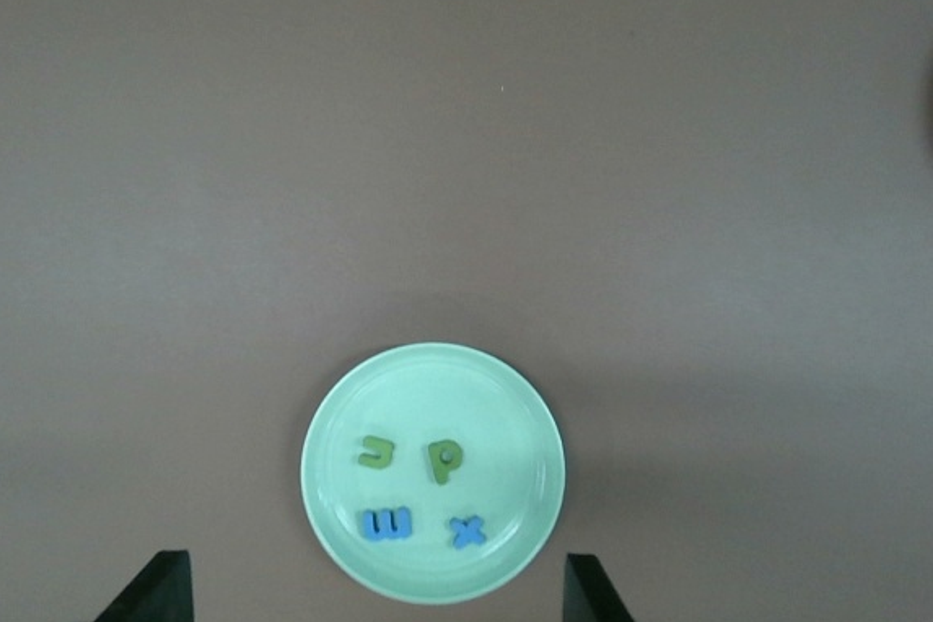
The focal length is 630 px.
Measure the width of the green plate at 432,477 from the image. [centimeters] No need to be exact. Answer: 20 cm
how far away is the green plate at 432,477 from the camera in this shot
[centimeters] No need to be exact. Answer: 50 cm
